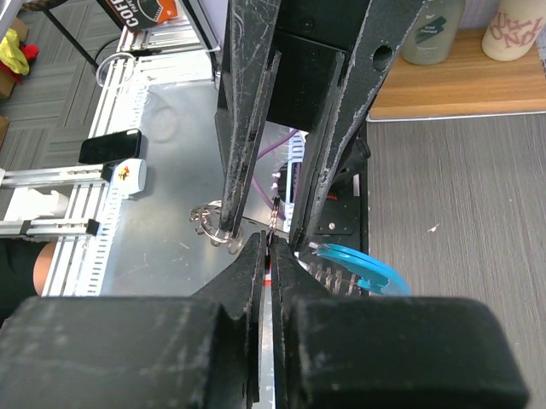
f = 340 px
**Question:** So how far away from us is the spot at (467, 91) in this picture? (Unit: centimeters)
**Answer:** 59 cm.

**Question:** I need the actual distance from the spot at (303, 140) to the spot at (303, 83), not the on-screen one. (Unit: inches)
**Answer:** 18 in.

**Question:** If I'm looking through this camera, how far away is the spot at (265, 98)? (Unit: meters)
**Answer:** 0.13 m.

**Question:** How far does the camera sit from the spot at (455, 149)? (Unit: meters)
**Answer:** 0.56 m.

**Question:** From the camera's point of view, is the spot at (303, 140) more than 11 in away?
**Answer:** Yes.

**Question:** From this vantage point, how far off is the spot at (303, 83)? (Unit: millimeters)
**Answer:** 162 mm.

